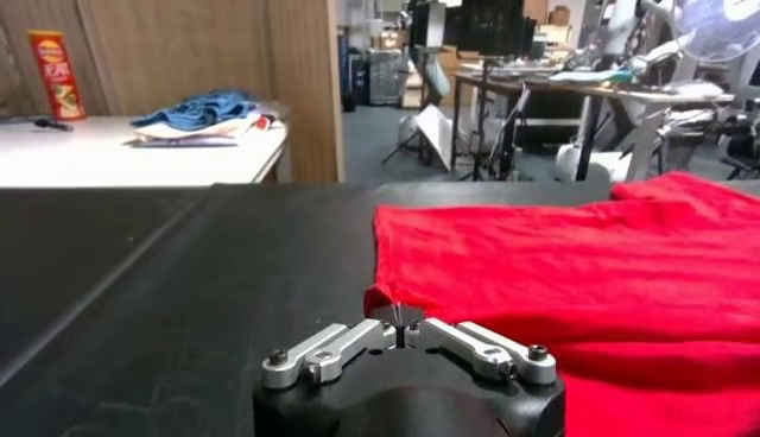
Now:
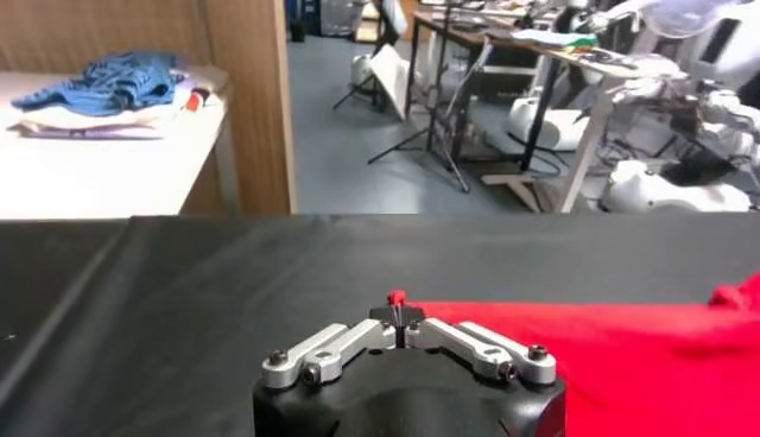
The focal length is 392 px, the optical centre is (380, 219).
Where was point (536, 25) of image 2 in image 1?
[573, 71]
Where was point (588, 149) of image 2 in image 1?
[636, 177]
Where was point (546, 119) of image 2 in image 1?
[593, 161]
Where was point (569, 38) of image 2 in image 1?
[605, 74]
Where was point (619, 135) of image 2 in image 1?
hidden
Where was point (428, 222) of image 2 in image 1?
[462, 186]
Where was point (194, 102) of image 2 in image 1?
[262, 123]
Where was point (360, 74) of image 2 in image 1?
[407, 132]
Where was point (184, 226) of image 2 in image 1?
[255, 188]
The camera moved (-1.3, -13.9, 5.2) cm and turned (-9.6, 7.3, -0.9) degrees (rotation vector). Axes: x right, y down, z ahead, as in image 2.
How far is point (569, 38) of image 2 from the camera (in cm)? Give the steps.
Same point in image 1: (605, 74)
Lens distortion: small
Corrected for the turn = (605, 74) rotated by (9.6, -7.3, 0.9) degrees = (560, 10)
Disparity in y = 10 − 38 = -28 px
Pixels from centre = 10 − 219 = -209 px
Depth = (focal length × move down − pixels from centre × move ahead) ÷ disparity = (392 × (-13.9) − (-209) × 5.2) ÷ (-28) = (-5448.8 − (-1086.8)) ÷ (-28) = -4362 ÷ (-28) = 155.8 cm
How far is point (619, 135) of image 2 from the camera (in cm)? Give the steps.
Same point in image 1: hidden, so can't triangulate
Depth ≈ 304.7 cm
